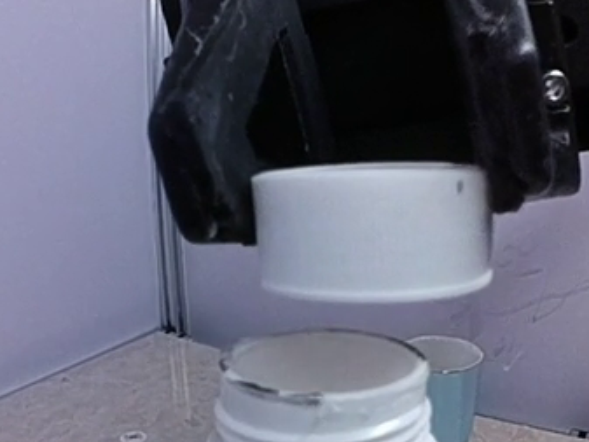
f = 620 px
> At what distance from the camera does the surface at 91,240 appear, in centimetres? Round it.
Close to 85 centimetres.
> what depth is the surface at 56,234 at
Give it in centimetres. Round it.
Maybe 80 centimetres.
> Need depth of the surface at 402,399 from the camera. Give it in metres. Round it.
Its depth is about 0.06 metres.
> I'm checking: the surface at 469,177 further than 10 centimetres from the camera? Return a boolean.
False
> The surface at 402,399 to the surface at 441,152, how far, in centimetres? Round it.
Estimated: 8 centimetres.
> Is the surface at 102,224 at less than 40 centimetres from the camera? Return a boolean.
False
